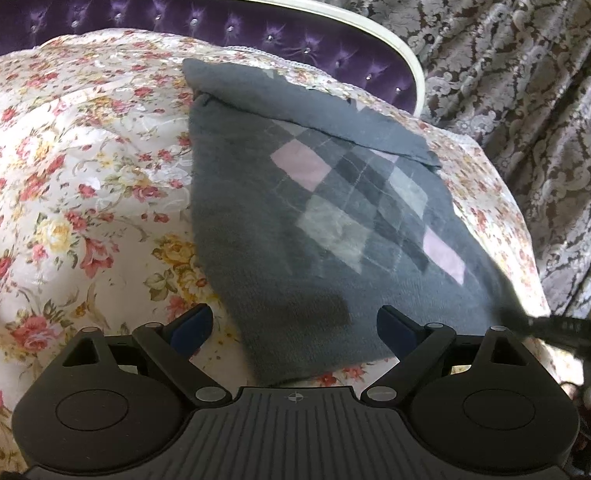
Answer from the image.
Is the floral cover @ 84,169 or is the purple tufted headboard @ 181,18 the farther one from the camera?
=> That's the purple tufted headboard.
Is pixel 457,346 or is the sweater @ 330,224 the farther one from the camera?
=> That's the sweater @ 330,224.
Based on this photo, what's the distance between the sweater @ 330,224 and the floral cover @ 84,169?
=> approx 19.4 cm
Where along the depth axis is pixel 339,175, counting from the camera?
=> The camera is 27.8 cm from pixel 339,175.
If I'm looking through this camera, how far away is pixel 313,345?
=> 14.8 cm from the camera.
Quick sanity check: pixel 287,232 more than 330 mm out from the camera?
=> no
